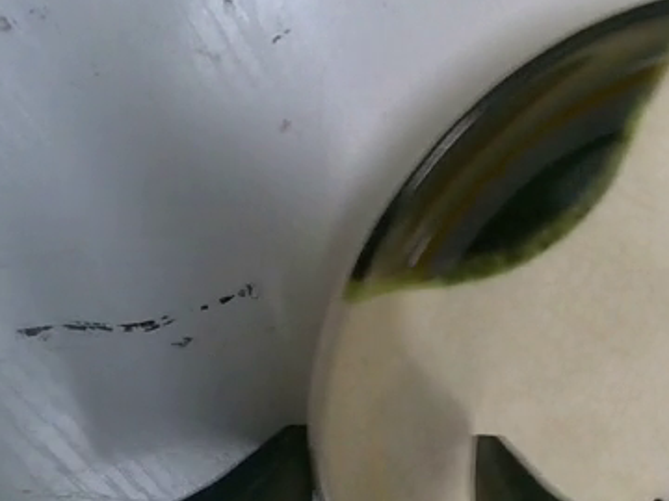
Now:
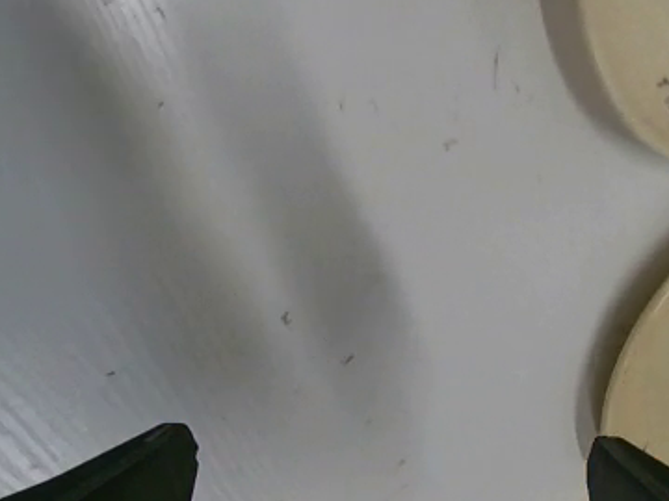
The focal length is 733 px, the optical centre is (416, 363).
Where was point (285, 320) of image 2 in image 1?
out of view
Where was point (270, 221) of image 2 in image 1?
out of view
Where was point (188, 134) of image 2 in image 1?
out of view
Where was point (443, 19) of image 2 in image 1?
out of view
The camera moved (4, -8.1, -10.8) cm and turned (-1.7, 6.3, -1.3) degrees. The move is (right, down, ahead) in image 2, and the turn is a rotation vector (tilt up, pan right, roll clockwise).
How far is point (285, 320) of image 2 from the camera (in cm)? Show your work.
Same point in image 1: out of view, so can't triangulate
Depth by eye ≈ 21.2 cm
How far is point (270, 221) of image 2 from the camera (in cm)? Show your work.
Same point in image 1: out of view, so can't triangulate
Depth by eye ≈ 19.6 cm
